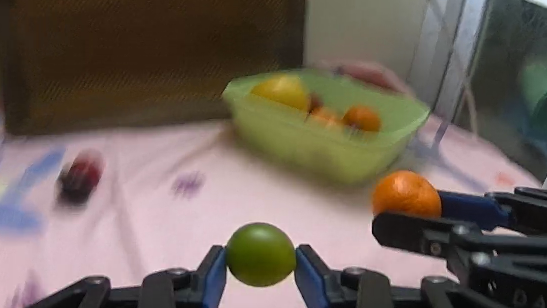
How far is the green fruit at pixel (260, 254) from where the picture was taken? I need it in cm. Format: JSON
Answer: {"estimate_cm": 14.4}
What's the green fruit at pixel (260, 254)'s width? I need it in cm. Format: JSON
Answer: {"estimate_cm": 2.8}
